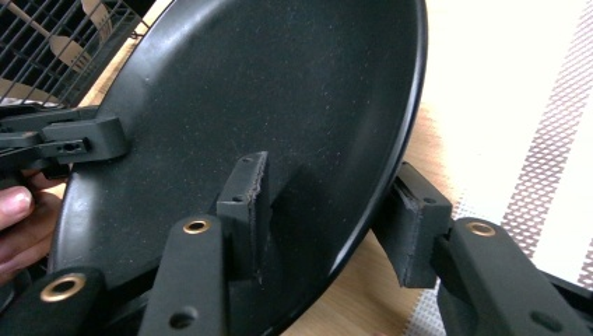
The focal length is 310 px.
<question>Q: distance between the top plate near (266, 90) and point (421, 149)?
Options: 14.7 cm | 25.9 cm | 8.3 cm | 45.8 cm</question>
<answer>8.3 cm</answer>
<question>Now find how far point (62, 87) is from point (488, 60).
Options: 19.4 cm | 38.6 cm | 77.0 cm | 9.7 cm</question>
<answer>38.6 cm</answer>
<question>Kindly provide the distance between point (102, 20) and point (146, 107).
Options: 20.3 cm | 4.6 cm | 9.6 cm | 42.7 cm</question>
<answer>20.3 cm</answer>
